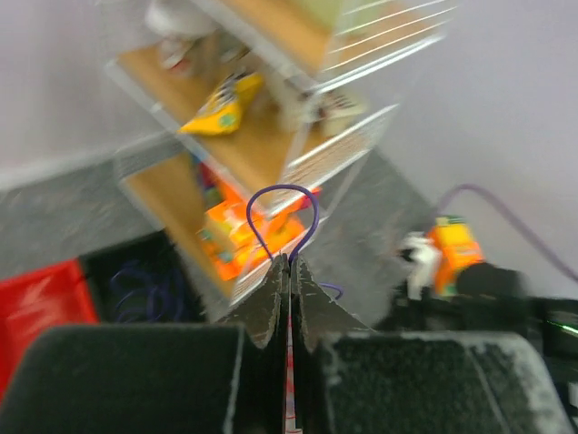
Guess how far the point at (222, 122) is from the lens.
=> 379 millimetres
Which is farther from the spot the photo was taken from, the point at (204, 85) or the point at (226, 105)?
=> The point at (204, 85)
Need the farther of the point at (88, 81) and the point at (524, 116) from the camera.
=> The point at (524, 116)
